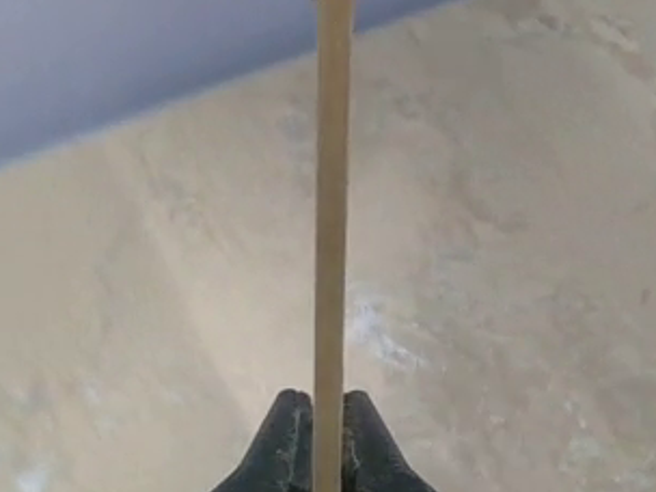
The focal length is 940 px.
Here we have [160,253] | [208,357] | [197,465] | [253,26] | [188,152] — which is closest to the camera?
[197,465]

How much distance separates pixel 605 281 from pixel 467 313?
86mm

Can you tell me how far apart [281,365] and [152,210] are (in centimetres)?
14.6

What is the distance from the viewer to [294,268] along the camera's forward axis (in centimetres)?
57.4

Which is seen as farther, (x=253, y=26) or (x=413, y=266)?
(x=253, y=26)

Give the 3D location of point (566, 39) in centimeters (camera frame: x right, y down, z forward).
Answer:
(17.1, -14.7, 68.2)

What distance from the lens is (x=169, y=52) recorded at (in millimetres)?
686

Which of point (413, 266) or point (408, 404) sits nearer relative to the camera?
point (408, 404)

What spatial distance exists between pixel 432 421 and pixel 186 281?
0.571 feet

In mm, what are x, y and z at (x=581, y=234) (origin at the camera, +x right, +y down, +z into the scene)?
(156, -7, 578)

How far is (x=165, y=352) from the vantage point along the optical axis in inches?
21.39

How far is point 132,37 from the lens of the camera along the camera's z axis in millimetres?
662

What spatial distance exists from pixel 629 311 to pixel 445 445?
13.9 centimetres

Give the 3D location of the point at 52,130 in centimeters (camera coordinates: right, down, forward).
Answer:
(-20.0, -8.3, 69.1)

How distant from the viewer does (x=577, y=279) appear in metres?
0.559

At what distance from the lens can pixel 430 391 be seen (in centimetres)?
51.8

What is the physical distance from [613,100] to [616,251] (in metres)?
0.128

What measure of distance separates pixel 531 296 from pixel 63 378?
0.909 ft

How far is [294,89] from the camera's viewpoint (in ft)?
2.186

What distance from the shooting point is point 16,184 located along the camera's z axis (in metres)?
0.627

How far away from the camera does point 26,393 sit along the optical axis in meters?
0.532

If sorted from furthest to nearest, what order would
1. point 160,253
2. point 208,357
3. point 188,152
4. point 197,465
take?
point 188,152 > point 160,253 > point 208,357 > point 197,465

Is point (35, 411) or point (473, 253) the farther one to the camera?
point (473, 253)
